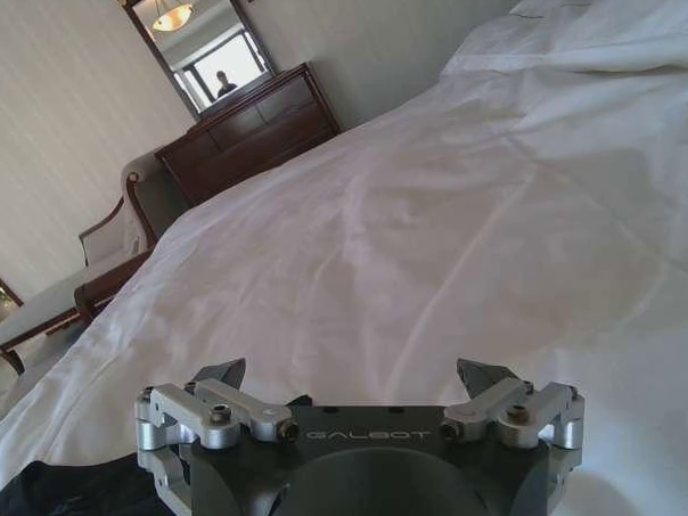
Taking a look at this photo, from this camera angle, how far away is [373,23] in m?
3.064

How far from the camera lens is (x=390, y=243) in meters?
0.536

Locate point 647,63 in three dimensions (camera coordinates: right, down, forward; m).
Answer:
(0.407, -0.262, 0.612)

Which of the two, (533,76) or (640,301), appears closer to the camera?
(640,301)

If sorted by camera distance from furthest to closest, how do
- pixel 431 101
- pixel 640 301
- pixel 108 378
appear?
1. pixel 431 101
2. pixel 108 378
3. pixel 640 301

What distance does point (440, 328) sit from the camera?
0.374m

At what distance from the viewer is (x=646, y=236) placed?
1.164 ft

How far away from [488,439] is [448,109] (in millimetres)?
920

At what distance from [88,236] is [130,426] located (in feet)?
11.863

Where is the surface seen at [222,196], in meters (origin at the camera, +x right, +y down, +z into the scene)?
(-0.385, -0.195, 1.410)

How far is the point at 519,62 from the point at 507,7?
2.537 meters

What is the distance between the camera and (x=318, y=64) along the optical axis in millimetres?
3164

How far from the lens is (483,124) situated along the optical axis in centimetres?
72.4

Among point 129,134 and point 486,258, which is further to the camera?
point 129,134

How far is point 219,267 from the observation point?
79.9 centimetres

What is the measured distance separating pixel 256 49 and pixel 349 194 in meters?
2.745

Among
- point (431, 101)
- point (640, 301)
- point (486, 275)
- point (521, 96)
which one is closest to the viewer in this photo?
point (640, 301)

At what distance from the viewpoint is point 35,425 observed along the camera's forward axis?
0.610 meters

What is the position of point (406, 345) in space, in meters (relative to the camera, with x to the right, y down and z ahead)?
(0.052, 0.074, 0.378)

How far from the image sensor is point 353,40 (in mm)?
3105

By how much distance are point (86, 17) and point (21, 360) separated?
2.599 metres

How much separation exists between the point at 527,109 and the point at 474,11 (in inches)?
111.67

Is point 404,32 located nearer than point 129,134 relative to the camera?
Yes
